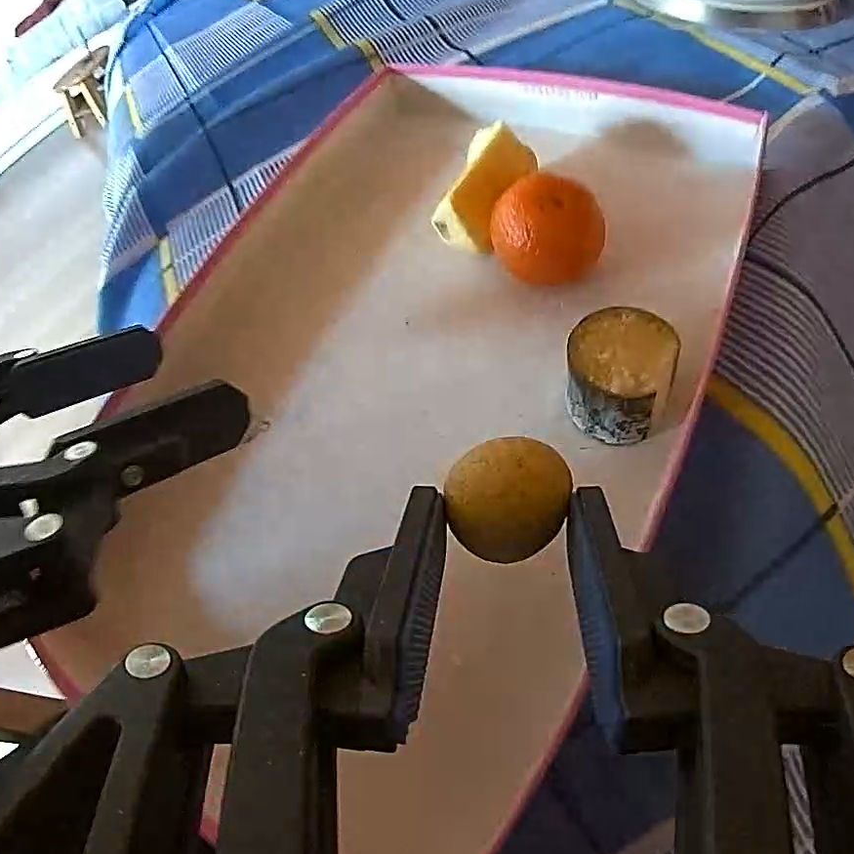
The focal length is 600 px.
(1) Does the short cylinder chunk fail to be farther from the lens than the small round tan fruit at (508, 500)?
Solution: no
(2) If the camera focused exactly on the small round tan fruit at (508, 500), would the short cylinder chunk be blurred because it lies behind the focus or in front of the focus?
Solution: behind the focus
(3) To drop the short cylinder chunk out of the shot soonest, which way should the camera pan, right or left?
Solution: left
